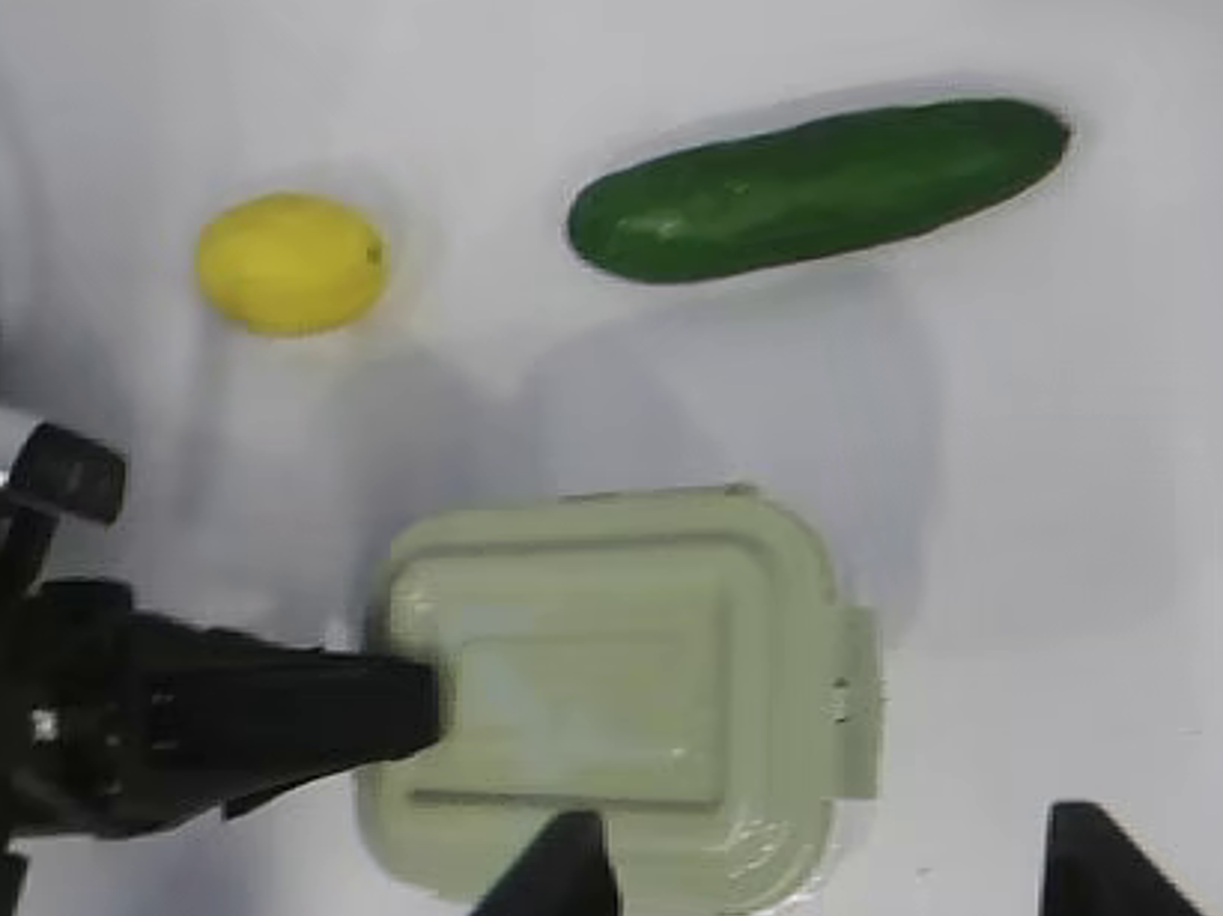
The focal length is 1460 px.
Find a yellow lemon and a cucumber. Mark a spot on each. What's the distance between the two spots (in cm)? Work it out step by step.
Yellow lemon: at (293, 264), depth ≈ 51.5 cm
Cucumber: at (863, 177), depth ≈ 48.9 cm
Offset across the image ≈ 20.0 cm
Depth offset = 51.5 - 48.9 = 2.6 cm
Distance = sqrt(offset across the image^2 + depth offset^2) = sqrt(20.0^2 + 2.6^2) = 20.2 cm
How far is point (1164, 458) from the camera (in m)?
0.484
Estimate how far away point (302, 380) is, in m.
0.549
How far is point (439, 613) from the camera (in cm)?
38.9
